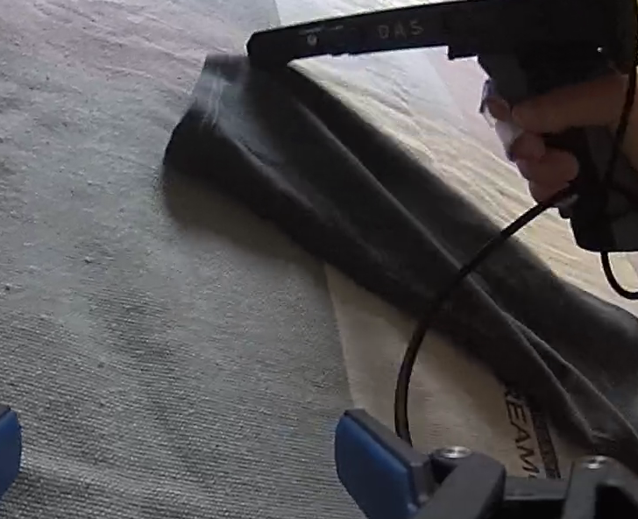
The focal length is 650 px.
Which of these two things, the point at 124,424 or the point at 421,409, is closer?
the point at 124,424

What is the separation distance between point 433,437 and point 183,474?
108 millimetres

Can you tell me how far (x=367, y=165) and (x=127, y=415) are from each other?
0.187 m

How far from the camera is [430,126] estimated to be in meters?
0.466

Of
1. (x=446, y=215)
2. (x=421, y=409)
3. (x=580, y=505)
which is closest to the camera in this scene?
(x=580, y=505)

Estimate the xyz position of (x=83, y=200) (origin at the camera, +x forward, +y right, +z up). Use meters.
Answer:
(0.227, -0.085, 0.022)

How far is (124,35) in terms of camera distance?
0.328m

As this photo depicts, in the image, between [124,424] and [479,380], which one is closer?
[124,424]

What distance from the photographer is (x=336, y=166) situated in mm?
307

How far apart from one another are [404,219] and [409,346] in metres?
0.072

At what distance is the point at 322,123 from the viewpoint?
1.020 ft

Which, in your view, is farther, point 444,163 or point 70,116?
point 444,163

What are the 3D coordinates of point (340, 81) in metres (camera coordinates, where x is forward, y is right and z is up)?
(0.433, 0.017, 0.120)

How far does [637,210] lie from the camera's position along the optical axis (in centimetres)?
29.9

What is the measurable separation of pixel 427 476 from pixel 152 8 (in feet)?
1.123

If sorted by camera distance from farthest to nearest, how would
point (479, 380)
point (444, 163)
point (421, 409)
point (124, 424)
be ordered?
point (444, 163) → point (479, 380) → point (421, 409) → point (124, 424)

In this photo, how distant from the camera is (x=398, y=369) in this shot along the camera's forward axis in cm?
26.0

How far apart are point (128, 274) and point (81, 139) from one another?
0.073 meters

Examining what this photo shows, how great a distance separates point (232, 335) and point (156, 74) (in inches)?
6.32

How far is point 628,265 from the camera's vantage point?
1.728 ft

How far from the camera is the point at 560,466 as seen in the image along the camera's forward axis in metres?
0.287

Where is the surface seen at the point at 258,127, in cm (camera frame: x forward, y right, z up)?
(29.3, -2.6, 6.0)

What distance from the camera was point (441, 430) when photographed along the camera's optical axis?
25.1cm
